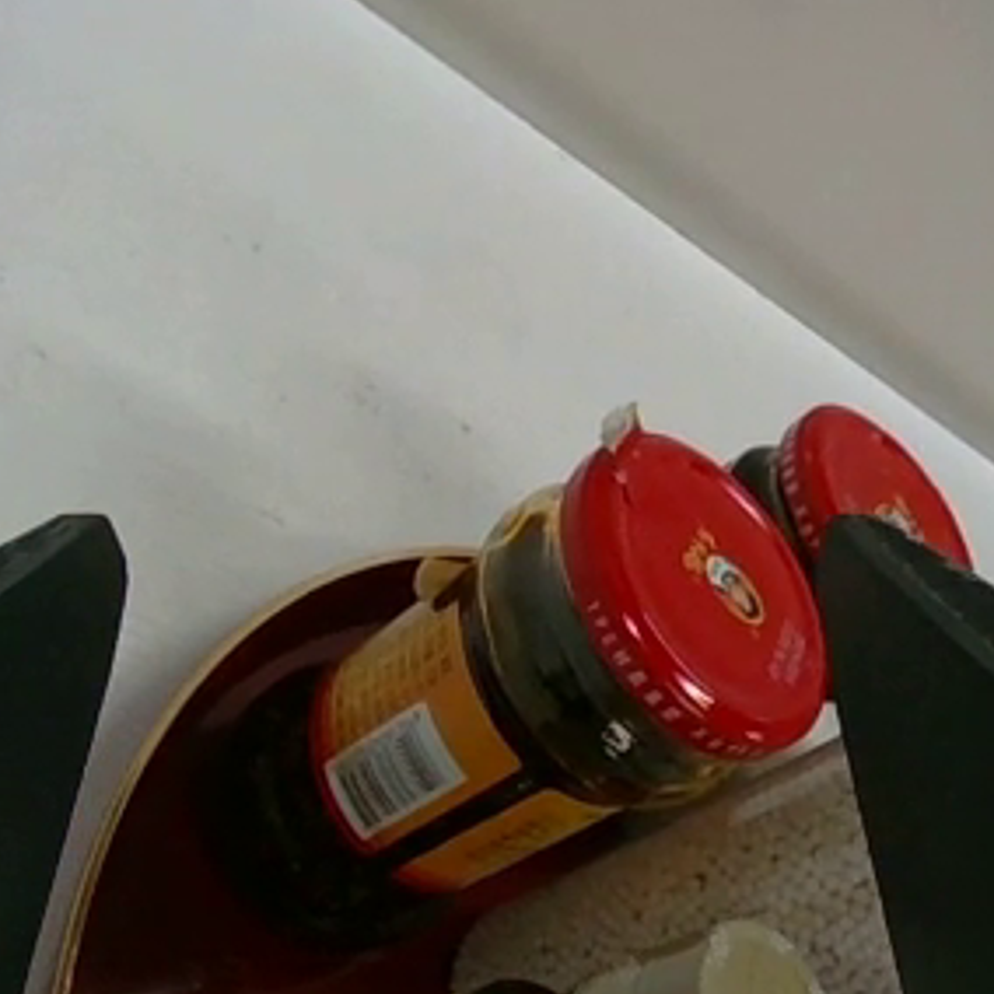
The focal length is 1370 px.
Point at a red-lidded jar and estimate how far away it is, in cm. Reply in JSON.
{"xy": [628, 652], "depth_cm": 23.5}
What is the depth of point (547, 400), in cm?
50.6
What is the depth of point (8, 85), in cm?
40.4
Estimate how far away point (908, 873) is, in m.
0.118
